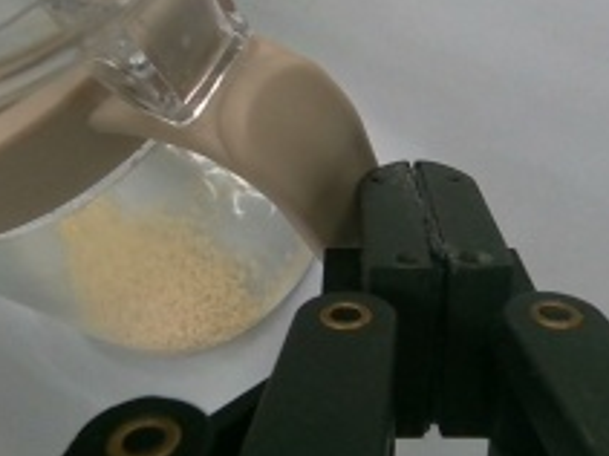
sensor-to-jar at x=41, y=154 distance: 8.6 centimetres
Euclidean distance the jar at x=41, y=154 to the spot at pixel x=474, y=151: 11.1 centimetres
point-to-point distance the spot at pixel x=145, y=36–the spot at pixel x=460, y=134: 11.0 centimetres
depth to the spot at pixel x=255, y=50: 8.1 centimetres
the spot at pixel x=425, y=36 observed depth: 18.2 centimetres
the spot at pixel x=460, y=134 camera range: 16.5 centimetres
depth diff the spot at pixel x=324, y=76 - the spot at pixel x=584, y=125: -7.9 centimetres
